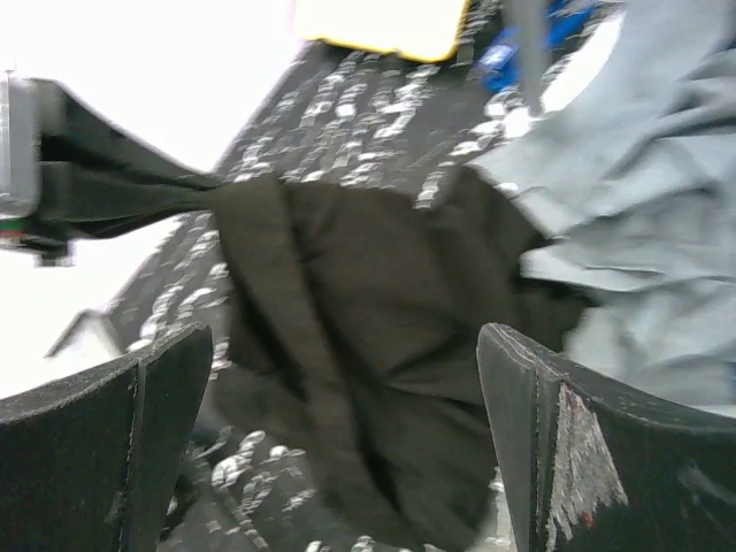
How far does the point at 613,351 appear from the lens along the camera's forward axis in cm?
36.4

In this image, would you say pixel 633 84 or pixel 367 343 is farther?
pixel 633 84

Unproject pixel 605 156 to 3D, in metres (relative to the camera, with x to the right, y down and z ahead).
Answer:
(0.203, -0.106, 0.385)

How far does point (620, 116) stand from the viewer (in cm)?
39.4

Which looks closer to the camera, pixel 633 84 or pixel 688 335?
pixel 688 335

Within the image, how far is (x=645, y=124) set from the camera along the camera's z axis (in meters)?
0.354

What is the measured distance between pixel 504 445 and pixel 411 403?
0.260 m

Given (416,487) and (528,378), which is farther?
(416,487)

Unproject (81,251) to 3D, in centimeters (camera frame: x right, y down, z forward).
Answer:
(-44.2, -4.4, 68.8)

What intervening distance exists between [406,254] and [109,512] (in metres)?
0.249

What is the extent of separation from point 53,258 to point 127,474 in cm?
18.9

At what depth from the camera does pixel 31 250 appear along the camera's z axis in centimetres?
20.4

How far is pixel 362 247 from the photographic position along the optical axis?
307mm

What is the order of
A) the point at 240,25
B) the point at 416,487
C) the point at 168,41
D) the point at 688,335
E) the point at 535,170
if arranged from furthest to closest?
the point at 240,25
the point at 168,41
the point at 535,170
the point at 416,487
the point at 688,335

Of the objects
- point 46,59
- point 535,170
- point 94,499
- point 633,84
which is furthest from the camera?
point 46,59

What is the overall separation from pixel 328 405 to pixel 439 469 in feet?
0.394

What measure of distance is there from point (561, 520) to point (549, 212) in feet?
1.303

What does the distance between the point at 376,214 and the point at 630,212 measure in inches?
8.03

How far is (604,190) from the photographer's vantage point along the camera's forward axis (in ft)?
1.224

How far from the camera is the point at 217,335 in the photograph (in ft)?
1.901

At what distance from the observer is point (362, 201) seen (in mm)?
308

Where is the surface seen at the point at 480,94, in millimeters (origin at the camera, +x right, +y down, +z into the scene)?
(135, -225, 547)

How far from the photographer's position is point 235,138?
0.736 m
